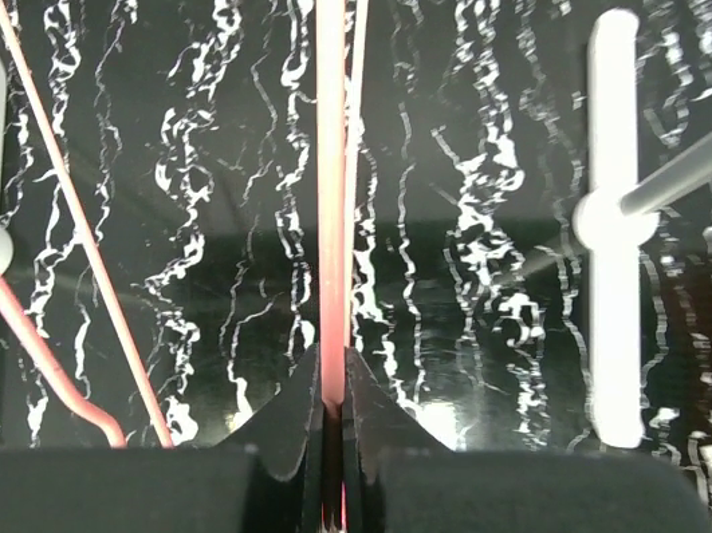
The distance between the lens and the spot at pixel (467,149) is 47.6 cm.
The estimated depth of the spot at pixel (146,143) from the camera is 47.8 cm.
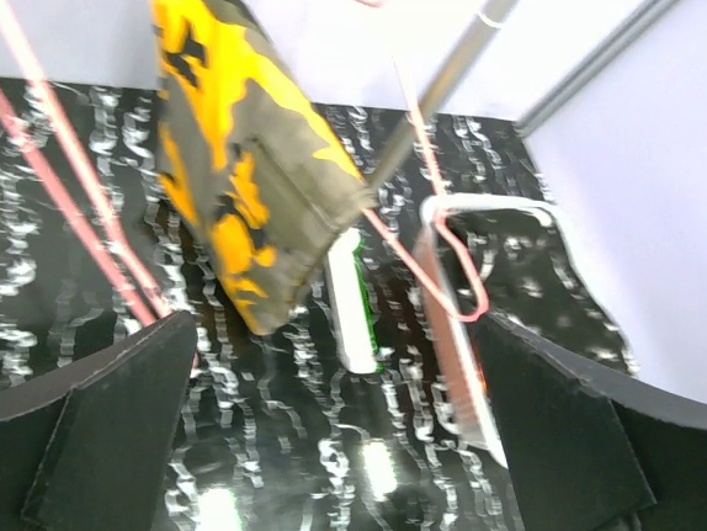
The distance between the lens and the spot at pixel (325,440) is 54.9 cm.
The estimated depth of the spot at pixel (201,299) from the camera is 55.7 cm.
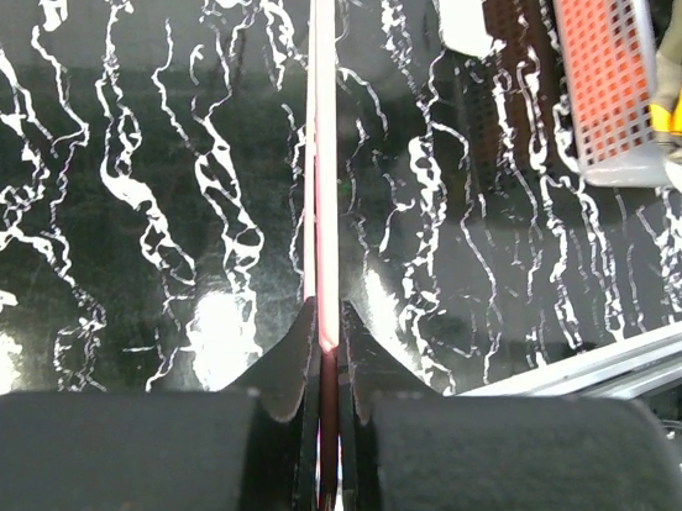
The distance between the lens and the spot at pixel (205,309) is 29.8 cm.
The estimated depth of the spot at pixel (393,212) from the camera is 36.4 cm.
